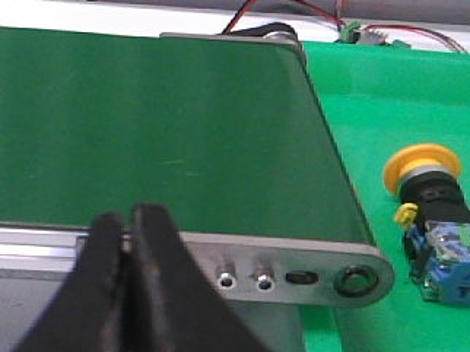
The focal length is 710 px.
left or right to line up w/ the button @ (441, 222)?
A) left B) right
B
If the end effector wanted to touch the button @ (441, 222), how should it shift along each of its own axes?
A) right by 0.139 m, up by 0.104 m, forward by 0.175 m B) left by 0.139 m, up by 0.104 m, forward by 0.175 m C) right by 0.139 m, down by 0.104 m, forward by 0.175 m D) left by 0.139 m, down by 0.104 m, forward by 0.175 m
C
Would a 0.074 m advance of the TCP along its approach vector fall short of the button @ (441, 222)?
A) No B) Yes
B
